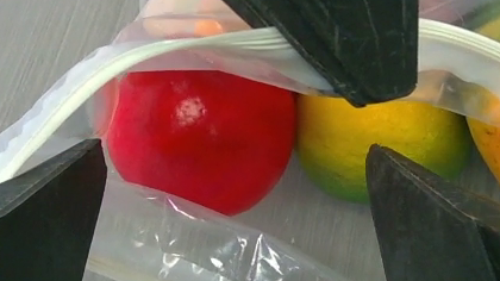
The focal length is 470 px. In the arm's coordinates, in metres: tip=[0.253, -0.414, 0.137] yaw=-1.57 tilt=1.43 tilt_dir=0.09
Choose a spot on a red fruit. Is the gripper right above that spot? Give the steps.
Red fruit: pixel (200, 138)
Going straight down, the gripper lands at: (234, 151)
Offset right in the image: about -0.023 m
Offset up in the image: about 0.014 m
Image right, in the arm's axes = (cos(yaw), sin(yaw)) = (cos(-1.57), sin(-1.57)) = (0.001, -1.000)
Image up, in the arm's axes = (-sin(yaw), cos(yaw)) = (1.000, 0.001)
Move = offset right * image right + offset up * image up = -0.023 * (0.001, -1.000) + 0.014 * (1.000, 0.001) = (0.014, 0.023) m
Goal = tip + move = (0.253, -0.414) + (0.014, 0.023) = (0.267, -0.391) m
Length of the move = sqrt(0.014^2 + 0.023^2) = 0.027 m
Lined up (within 0.02 m)? 0.027 >= 0.02, so no
